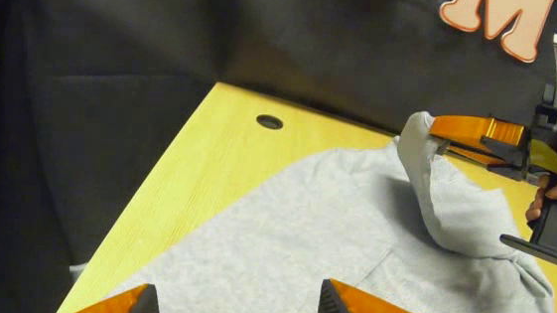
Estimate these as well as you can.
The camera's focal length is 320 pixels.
Which one is deeper in the image, the grey garment at 323,246 or the point at 38,209?
point at 38,209

Guess how far the point at 323,44 is from the lens. Give it in centimeters. Number only.
60.2

Could you tell me how far apart the yellow table at 213,167 and the grey garment at 323,246 really are (centimeters)? Number only.
19.6

Which is closer to the camera if you compare the yellow table at 213,167 and the point at 260,273?
point at 260,273

